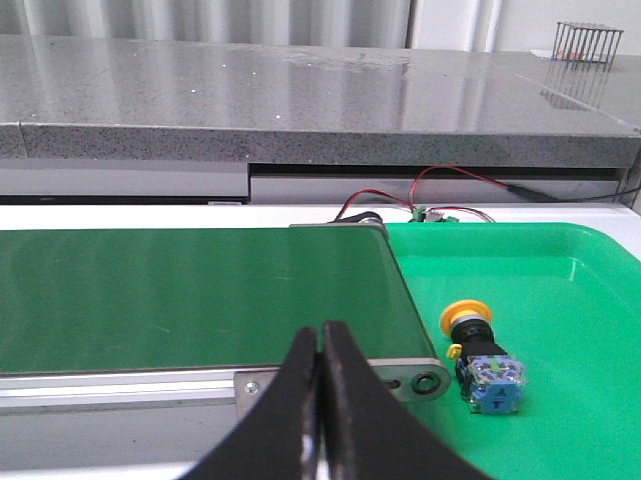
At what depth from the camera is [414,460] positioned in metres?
0.063

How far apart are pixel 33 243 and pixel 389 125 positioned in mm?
374

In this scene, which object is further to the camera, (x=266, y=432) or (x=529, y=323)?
(x=529, y=323)

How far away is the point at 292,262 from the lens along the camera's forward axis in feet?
1.139

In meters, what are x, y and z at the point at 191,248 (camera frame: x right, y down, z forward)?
(-0.091, 0.015, 0.358)

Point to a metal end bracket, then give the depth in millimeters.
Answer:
(401,380), 265 millimeters

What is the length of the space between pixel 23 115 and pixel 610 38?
1.102 metres

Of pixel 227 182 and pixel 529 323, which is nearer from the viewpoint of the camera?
pixel 529 323

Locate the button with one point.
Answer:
(481, 358)

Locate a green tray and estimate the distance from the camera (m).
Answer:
[571,271], 0.471 m

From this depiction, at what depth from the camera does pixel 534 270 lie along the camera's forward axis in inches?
18.54

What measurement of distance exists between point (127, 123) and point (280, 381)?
49.3cm

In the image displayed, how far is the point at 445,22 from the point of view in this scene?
3.603 ft

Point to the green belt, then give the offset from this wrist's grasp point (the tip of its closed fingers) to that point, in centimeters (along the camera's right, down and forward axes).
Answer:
[191, 294], offset (-8.2, 1.0, 19.4)

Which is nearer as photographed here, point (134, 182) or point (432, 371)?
point (432, 371)

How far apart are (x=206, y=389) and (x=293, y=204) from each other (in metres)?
0.341

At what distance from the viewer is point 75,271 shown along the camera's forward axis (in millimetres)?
327

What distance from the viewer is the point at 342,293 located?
0.317 m

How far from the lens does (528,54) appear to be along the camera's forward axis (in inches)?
42.28

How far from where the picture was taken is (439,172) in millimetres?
585

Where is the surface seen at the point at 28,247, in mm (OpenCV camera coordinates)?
(-203, 13, 350)
